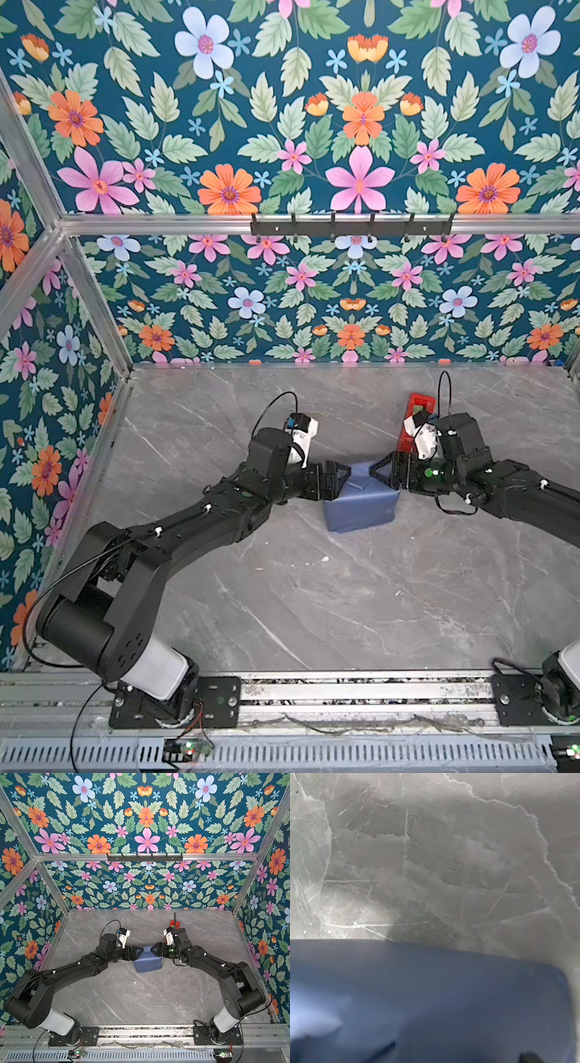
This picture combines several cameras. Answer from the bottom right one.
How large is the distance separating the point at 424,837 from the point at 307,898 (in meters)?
0.151

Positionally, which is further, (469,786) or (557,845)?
(469,786)

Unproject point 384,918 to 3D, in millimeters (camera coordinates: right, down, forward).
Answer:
(-42, 0, 253)

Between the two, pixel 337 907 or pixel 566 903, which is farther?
pixel 337 907

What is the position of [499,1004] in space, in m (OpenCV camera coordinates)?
(0.021, 0.027, 0.116)

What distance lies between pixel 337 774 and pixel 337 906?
0.413 feet

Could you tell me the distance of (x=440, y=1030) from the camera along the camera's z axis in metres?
0.087

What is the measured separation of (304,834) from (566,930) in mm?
272

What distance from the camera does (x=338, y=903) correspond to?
11.26 inches

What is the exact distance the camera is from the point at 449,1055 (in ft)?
0.287

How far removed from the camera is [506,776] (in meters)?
0.202

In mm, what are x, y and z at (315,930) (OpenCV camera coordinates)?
(-118, 11, 302)

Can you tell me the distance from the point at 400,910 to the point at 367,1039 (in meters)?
0.170

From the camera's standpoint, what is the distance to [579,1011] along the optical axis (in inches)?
6.89

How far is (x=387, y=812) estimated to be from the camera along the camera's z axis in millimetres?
258

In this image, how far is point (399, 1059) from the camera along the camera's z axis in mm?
74

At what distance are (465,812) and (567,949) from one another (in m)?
0.103

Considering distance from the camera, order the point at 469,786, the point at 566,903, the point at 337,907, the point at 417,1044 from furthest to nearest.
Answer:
the point at 337,907, the point at 469,786, the point at 566,903, the point at 417,1044

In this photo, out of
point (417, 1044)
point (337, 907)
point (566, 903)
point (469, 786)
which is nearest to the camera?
point (417, 1044)

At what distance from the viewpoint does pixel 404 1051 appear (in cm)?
7.5

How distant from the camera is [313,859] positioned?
312mm

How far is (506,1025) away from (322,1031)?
61mm
